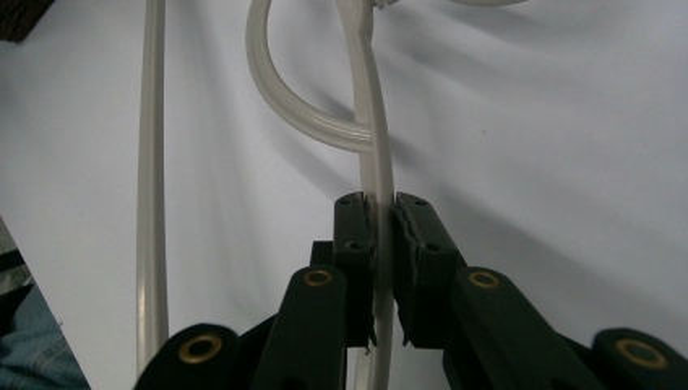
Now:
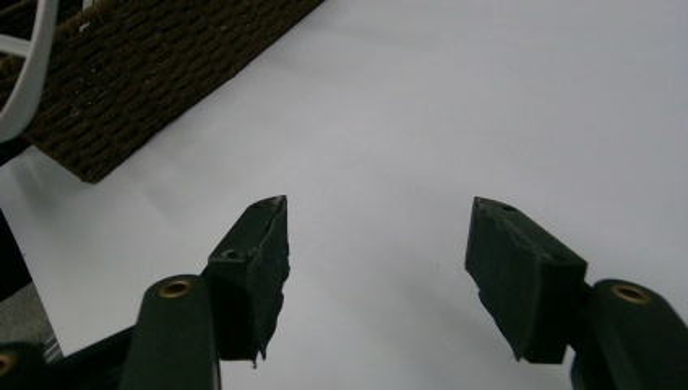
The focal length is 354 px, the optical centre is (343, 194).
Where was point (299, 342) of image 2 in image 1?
[291, 246]
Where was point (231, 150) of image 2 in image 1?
out of view
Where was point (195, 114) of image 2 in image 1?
out of view
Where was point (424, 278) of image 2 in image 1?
[466, 152]
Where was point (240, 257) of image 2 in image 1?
on the gripper
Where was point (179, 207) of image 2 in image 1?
[126, 75]
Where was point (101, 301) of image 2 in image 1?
[58, 202]
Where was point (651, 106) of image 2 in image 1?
out of view
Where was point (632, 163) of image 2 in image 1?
out of view
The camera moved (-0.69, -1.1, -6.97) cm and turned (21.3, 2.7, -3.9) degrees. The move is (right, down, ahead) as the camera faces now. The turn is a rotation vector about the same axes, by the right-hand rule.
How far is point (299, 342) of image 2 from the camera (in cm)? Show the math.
In image 1: (291, 246)
Lens distortion: small
Corrected for the turn = (291, 246) rotated by (-21.3, -2.7, 3.9) degrees = (256, 392)
Shift in y = 392 - 342 = 50 px
Pixels from centre = 392 - 194 = 198 px
Depth = (focal length · move down - pixels from centre · move ahead) / shift = (354 · (-1.1) - 198 · (-6.97)) / 50 = (-389.4 - (-1380.06)) / 50 = 990.66 / 50 = 19.8 cm
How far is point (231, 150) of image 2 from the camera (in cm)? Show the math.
In image 1: out of view, so can't triangulate
Estimated depth ≈ 32.7 cm
